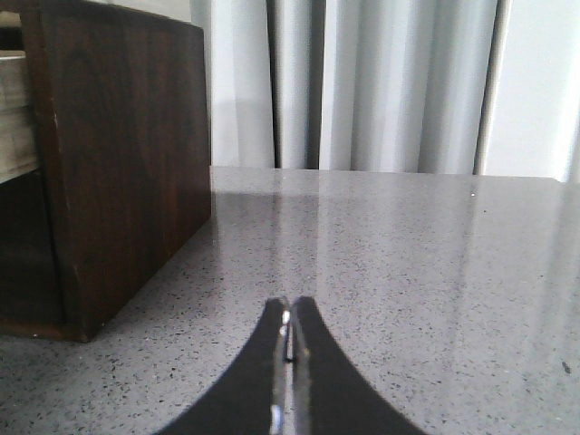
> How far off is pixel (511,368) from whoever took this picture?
26.9 cm from the camera.
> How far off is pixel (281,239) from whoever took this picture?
45.9 cm from the camera.
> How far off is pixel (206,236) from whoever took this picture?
45.8 cm from the camera.
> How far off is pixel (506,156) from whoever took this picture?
71.4 cm from the camera.
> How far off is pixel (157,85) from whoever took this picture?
35.6 cm from the camera.
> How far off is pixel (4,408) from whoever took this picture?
23.3 cm from the camera.
